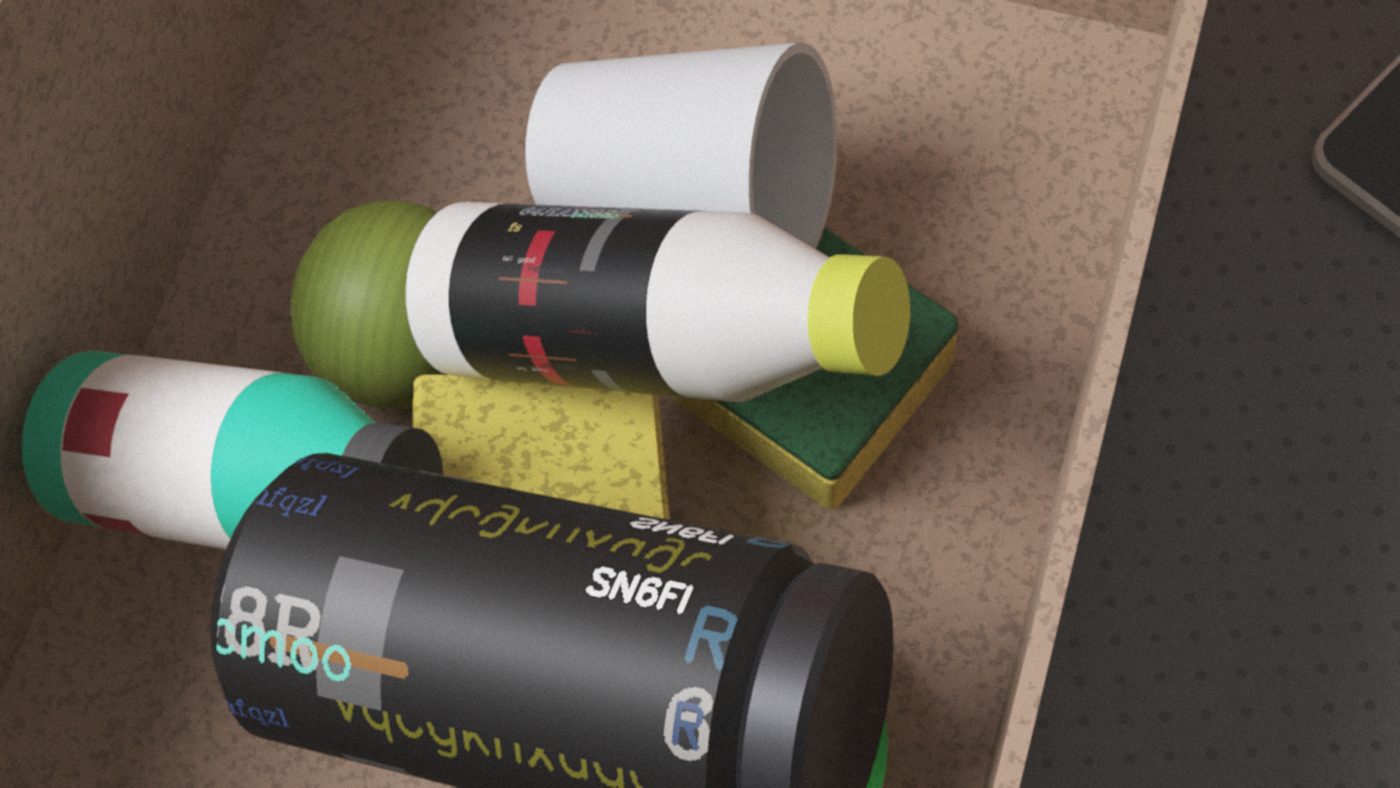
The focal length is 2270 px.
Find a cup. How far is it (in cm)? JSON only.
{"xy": [691, 135], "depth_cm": 64.1}
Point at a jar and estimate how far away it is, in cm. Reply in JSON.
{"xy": [542, 639], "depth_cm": 49.6}
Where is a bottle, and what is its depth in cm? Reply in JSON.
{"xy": [645, 301], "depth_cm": 58.3}
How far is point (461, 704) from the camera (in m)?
0.504
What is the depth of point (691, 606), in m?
0.491
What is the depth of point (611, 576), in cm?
50.0
